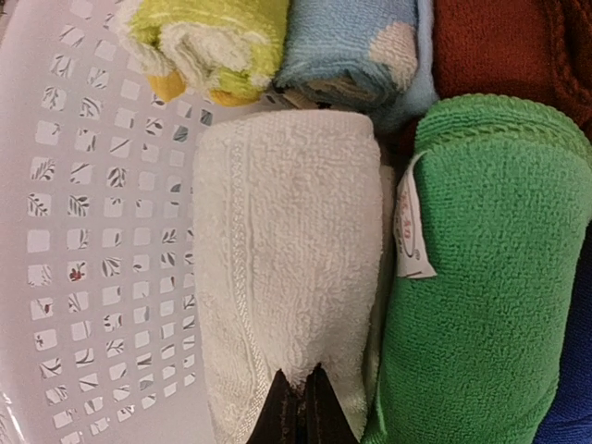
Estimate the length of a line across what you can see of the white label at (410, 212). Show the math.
Actual size ~ 3.0 cm
Endpoints: (406, 170), (417, 279)
Size in the image = sqrt((417 - 406)**2 + (279 - 170)**2) = 110 px
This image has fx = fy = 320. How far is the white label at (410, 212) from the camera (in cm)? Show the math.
Depth = focal length * actual size / size in the image = 320 * 3.0 / 110 = 8.7 cm
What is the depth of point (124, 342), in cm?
10.0
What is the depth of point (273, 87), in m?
0.107
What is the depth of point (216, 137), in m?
0.088
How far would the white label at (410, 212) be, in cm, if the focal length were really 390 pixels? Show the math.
Depth = focal length * actual size / size in the image = 390 * 3.0 / 110 = 10.6 cm
